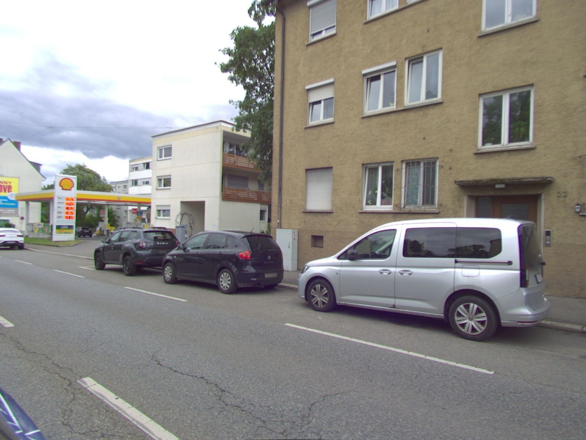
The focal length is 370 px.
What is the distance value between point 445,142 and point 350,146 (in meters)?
2.93

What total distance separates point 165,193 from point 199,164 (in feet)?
17.8

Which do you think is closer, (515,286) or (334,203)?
(515,286)

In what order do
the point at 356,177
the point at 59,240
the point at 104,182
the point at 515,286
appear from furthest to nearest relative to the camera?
the point at 104,182 → the point at 59,240 → the point at 356,177 → the point at 515,286

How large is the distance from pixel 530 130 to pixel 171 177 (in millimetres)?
29403

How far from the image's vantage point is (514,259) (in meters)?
5.02

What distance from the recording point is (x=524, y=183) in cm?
836

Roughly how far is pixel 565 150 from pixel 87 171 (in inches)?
3135

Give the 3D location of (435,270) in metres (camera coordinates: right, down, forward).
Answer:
(2.21, 0.76, 5.67)

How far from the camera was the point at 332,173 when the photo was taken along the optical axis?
1209 cm

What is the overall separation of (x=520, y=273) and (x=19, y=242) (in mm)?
32449

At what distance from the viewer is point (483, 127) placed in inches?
358

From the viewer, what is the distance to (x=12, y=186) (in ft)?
212

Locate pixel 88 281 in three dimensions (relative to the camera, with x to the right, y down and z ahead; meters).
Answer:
(-6.31, 1.83, 11.24)

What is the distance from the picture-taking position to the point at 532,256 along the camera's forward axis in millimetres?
4962

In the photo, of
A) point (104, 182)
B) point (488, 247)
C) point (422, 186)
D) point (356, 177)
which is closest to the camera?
point (488, 247)

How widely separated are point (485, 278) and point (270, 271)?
203 inches

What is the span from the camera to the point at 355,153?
11387 millimetres

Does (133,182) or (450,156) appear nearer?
(450,156)

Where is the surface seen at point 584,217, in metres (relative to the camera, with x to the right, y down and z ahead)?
(6.13, -0.04, 7.69)

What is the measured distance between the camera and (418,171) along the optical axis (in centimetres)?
1031

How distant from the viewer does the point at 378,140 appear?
1089 centimetres

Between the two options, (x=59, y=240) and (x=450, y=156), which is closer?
(x=450, y=156)
